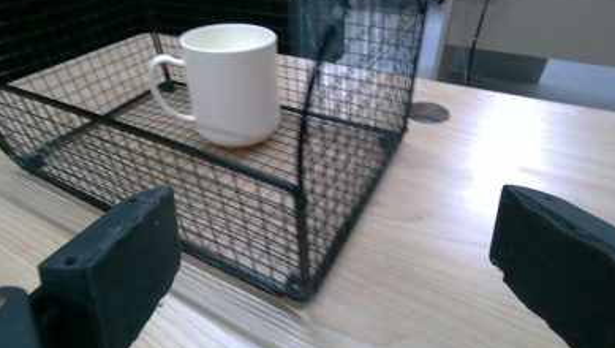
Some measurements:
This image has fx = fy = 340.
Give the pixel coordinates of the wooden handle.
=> Not visible
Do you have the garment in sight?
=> No
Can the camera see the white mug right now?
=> Yes
